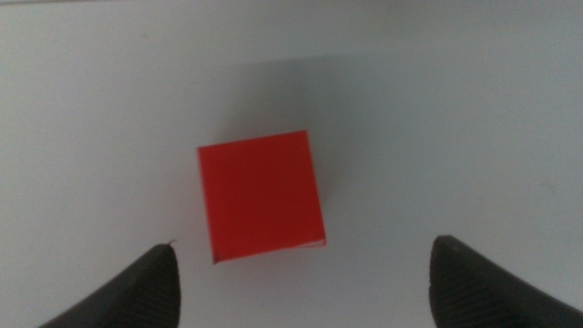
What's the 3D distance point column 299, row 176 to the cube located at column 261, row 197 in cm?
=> about 1.9 cm
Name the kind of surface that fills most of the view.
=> a plain, pale grey flat surface
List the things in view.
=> red cube, two dark gripper fingers, pale surface
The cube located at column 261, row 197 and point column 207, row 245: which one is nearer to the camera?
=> the cube located at column 261, row 197
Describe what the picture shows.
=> A red cube sits on a plain pale grey surface, with two dark gripper fingers blurred at the bottom of the view.
